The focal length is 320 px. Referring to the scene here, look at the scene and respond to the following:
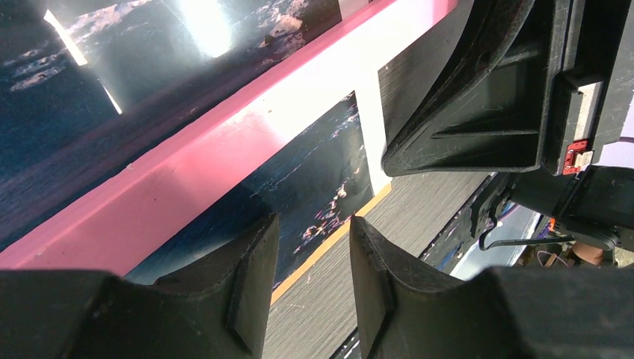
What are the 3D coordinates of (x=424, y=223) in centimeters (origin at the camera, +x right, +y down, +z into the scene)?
(9.9, 3.8, 29.8)

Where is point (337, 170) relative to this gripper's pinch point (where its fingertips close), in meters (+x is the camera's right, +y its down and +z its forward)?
(0.013, -0.023, 0.017)

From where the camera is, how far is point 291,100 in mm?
100

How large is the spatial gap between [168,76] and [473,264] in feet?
1.660

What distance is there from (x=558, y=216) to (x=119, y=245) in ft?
1.469

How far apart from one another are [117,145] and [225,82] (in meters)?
0.038

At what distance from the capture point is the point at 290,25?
11.4 cm

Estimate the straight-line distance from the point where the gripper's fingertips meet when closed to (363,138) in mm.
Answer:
53

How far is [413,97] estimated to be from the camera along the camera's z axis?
0.198 meters

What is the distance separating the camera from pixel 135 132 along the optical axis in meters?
0.094

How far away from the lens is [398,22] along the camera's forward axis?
12.2 cm

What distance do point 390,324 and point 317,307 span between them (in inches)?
6.65

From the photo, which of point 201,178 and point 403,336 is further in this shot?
point 201,178

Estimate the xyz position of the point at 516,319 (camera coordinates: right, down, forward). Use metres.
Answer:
(0.019, 0.013, 0.031)

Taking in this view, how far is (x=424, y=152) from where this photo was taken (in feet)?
0.591

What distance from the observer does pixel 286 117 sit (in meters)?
0.102

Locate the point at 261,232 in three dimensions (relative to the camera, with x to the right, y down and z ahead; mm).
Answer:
(-20, 18, 115)

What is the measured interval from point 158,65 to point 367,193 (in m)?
0.135

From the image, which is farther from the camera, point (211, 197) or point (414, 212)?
point (414, 212)

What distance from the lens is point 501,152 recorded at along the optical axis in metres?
0.176

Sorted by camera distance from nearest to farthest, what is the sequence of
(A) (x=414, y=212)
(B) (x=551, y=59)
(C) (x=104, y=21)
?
(C) (x=104, y=21), (B) (x=551, y=59), (A) (x=414, y=212)

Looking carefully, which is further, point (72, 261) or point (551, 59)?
point (551, 59)

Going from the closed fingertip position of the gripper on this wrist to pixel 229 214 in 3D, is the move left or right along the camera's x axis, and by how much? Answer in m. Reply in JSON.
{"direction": "left", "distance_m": 0.033}

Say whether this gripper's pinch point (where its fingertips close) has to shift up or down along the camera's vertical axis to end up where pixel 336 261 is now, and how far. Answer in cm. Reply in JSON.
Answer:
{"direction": "down", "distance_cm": 3.5}

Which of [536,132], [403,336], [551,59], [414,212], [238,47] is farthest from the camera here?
[414,212]

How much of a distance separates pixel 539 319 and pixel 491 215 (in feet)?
1.388

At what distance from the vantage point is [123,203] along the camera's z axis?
0.258ft
